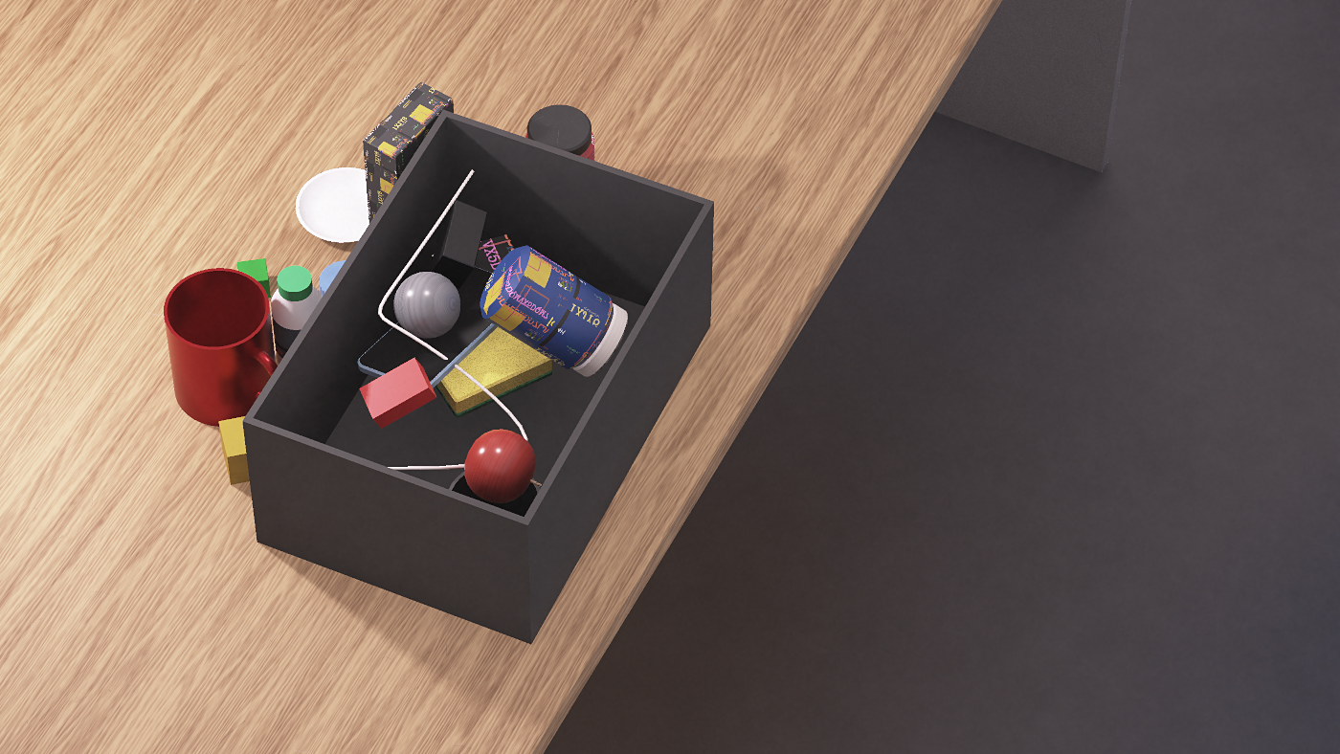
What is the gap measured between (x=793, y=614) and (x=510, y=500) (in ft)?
3.02

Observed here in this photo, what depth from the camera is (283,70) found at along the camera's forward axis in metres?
3.77

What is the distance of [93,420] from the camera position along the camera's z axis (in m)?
3.51

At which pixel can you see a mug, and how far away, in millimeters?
[218, 343], 3554 millimeters

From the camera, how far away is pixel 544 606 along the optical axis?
11.035 feet

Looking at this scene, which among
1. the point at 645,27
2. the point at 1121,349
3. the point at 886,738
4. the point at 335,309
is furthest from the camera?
the point at 1121,349

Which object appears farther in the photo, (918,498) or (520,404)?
(918,498)

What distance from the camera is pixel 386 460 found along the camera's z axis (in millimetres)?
3481

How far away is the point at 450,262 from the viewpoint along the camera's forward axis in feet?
11.32

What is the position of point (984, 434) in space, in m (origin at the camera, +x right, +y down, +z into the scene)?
(0.343, 0.063, 4.357)

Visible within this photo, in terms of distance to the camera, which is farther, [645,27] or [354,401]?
[645,27]

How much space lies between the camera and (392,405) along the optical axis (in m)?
3.36

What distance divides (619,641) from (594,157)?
0.68m

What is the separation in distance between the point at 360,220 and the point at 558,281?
1.106 ft

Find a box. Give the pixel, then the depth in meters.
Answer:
(458, 242), 3.456 meters

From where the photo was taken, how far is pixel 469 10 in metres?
3.82

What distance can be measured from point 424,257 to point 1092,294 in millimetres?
1139

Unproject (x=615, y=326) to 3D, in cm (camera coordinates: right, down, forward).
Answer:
(-4.6, -4.3, 339.6)

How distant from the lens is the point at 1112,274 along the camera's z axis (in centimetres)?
450.1
